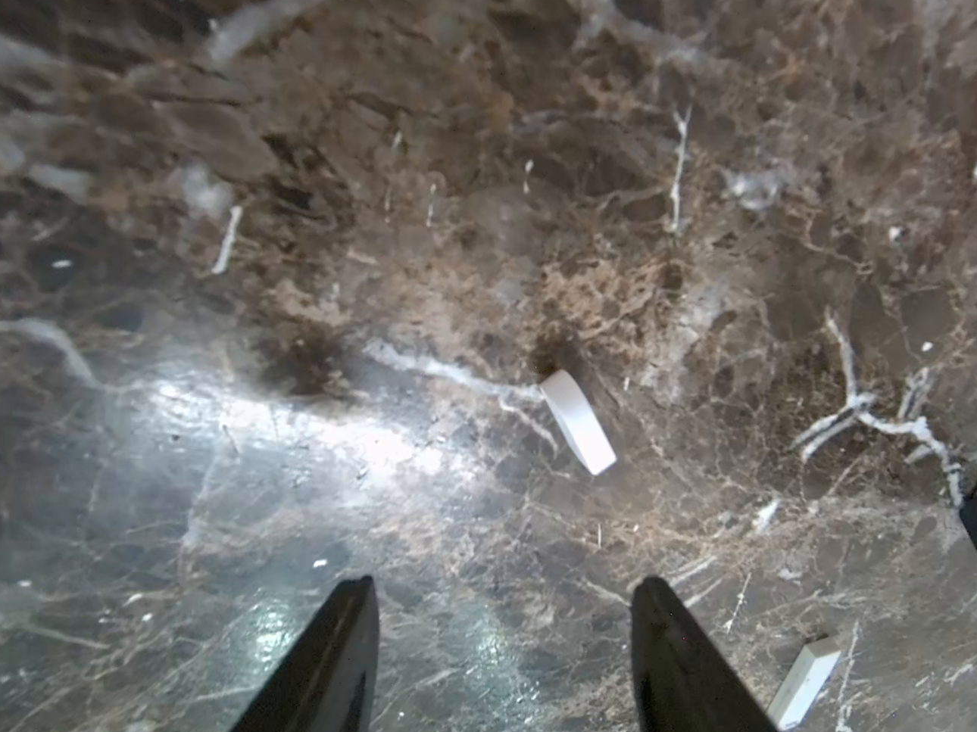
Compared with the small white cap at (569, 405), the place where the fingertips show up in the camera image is lower.
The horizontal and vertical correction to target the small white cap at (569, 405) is 2 centimeters right and 2 centimeters up.
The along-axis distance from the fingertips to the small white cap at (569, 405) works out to 3 centimeters.
